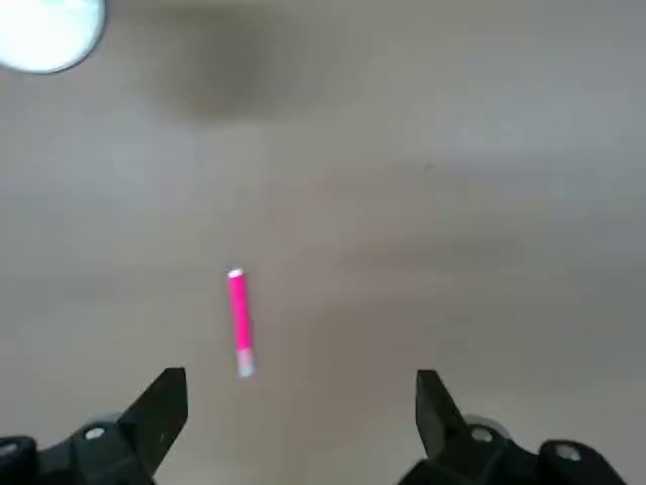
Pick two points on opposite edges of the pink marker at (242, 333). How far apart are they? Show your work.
Physical size ≈ 13.5 cm
Endpoints: (235, 269), (247, 376)
Size in pixels = √((247 − 235)² + (376 − 269)²) = 108 px
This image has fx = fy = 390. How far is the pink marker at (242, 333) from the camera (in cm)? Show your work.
Distance from the camera = focal length × physical size / size in pixels = 390 × 13.5 / 108 = 48.8 cm
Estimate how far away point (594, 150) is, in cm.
44.7
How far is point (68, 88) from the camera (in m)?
0.408
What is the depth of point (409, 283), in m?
0.470
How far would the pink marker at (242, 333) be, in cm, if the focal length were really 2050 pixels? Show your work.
Distance from the camera = focal length × physical size / size in pixels = 2050 × 13.5 / 108 = 256.2 cm
